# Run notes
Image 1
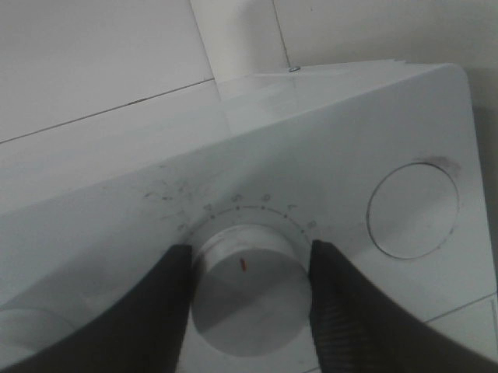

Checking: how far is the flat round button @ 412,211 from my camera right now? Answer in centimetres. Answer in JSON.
{"value_cm": 13.5}
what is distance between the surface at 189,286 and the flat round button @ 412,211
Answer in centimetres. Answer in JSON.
{"value_cm": 7.9}
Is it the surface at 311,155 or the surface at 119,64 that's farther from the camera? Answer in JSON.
{"value": "surface at 119,64"}
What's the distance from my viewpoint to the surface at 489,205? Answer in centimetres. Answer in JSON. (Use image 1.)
{"value_cm": 16.1}
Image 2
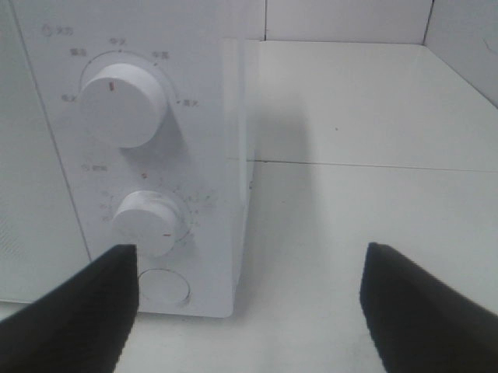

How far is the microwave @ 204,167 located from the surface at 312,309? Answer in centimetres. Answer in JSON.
{"value_cm": 16.4}
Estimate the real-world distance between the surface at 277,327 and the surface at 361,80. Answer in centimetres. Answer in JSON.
{"value_cm": 58.3}
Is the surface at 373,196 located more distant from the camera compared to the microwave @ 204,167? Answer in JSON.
{"value": true}
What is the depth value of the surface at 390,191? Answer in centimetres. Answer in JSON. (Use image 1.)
{"value_cm": 13.2}
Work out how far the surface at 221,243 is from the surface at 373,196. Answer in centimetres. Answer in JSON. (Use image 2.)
{"value_cm": 25.4}
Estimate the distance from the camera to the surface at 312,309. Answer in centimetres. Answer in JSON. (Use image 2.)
{"value_cm": 30.6}
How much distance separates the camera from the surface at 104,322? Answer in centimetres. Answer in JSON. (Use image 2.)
{"value_cm": 9.6}
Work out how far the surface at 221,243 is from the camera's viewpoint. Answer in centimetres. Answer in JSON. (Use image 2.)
{"value_cm": 23.9}
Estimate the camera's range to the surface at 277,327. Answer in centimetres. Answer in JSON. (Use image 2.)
{"value_cm": 29.2}
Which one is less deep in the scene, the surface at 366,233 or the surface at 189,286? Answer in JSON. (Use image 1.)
{"value": "surface at 189,286"}
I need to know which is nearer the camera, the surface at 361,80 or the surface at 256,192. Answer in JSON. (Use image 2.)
{"value": "surface at 256,192"}
